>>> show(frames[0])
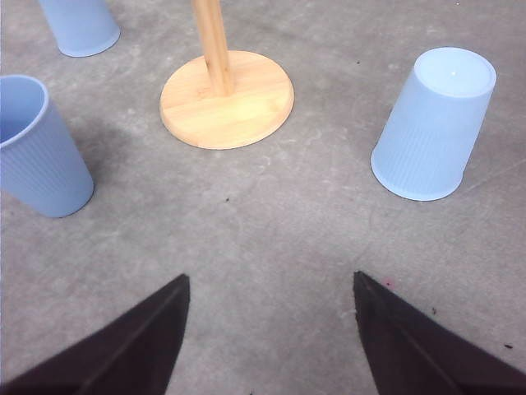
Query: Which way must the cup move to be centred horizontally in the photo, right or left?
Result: left
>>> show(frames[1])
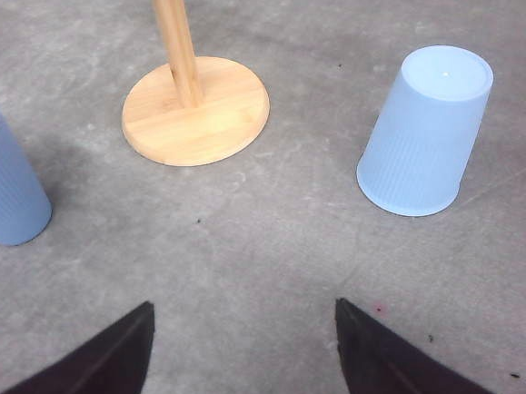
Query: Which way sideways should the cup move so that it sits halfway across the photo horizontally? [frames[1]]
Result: left
